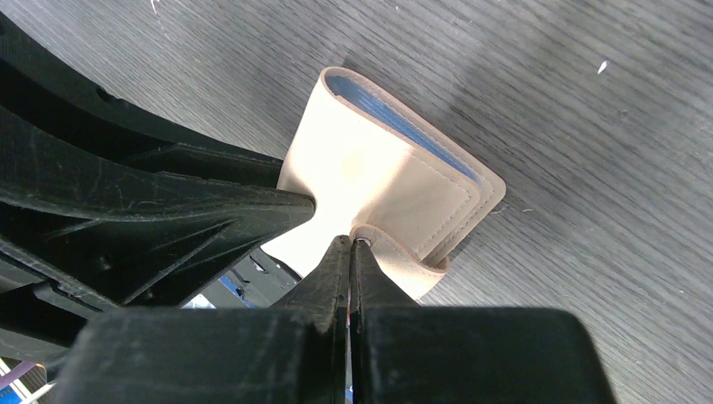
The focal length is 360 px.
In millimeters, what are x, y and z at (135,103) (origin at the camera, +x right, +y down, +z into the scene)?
(-142, -64, 230)

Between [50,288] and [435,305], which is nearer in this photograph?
[50,288]

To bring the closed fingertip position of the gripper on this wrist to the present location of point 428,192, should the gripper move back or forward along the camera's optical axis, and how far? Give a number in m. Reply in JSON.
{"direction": "back", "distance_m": 0.024}

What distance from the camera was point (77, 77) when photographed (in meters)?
0.109

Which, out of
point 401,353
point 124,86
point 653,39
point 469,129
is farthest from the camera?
point 124,86

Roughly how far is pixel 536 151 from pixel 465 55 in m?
0.038

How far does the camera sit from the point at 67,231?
0.306ft

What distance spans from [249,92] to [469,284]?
134mm

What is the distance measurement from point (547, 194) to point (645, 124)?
3.3cm

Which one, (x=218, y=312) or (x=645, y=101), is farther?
(x=645, y=101)

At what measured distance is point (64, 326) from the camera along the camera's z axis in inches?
4.40

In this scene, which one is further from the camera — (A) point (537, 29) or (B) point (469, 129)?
(B) point (469, 129)

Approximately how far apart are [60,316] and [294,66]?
0.395 feet

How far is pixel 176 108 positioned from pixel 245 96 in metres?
0.062

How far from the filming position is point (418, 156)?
120 mm

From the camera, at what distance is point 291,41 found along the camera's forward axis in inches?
5.82

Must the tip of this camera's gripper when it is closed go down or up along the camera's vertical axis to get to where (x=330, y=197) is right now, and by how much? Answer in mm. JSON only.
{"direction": "up", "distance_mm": 19}

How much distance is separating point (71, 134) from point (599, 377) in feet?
0.437

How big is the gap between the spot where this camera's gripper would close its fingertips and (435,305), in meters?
0.059

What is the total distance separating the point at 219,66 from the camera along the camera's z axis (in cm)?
17.6

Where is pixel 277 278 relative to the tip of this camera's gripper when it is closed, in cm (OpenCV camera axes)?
(-4.9, 3.1, 8.5)

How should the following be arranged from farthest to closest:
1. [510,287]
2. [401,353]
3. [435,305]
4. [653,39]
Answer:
[435,305]
[510,287]
[653,39]
[401,353]

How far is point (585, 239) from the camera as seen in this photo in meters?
0.122

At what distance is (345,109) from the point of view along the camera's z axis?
0.406ft

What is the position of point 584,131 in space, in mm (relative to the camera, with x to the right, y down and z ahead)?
(68, -21, 108)

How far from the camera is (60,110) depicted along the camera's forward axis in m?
0.100

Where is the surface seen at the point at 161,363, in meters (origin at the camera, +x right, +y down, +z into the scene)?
(-0.017, 0.014, 0.032)
